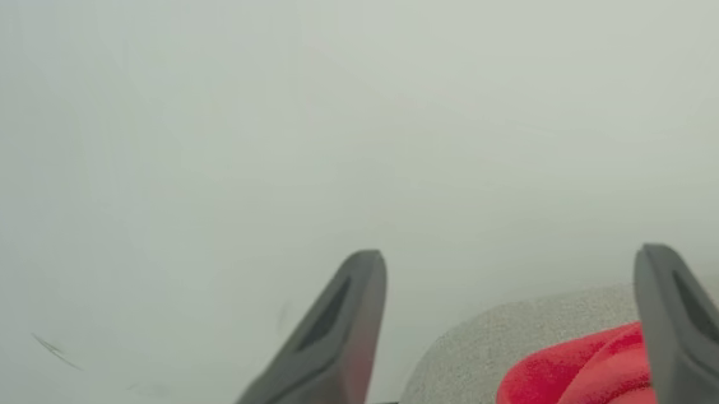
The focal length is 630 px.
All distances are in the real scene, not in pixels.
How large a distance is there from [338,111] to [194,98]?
133 millimetres

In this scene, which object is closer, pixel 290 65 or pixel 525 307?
pixel 525 307

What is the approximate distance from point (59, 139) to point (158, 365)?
0.906 ft

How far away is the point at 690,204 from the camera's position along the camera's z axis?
0.616 m

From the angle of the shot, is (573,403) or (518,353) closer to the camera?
(573,403)

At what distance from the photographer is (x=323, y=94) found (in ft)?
2.048

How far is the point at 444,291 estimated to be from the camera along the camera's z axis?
697mm

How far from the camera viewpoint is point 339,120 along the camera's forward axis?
2.072ft

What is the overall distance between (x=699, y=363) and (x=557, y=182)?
1.889 ft

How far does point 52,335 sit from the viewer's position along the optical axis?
0.779 metres

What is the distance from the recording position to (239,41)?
24.18 inches

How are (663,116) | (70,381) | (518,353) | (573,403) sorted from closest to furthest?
1. (573,403)
2. (518,353)
3. (663,116)
4. (70,381)

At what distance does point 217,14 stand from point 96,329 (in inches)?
15.41

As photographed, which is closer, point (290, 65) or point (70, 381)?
point (290, 65)

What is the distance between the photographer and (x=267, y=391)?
83 millimetres

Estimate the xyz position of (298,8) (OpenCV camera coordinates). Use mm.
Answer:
(-48, -166, 595)

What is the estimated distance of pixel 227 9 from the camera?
604 millimetres

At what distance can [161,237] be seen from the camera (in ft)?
2.327

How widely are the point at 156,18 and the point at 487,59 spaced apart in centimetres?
29.3

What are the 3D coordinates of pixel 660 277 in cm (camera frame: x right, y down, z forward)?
(4.7, 1.1, 9.2)

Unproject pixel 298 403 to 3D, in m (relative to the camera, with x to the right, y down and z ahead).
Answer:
(-0.008, 0.026, 0.080)

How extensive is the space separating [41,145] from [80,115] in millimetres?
55

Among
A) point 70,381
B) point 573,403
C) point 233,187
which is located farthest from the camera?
point 70,381
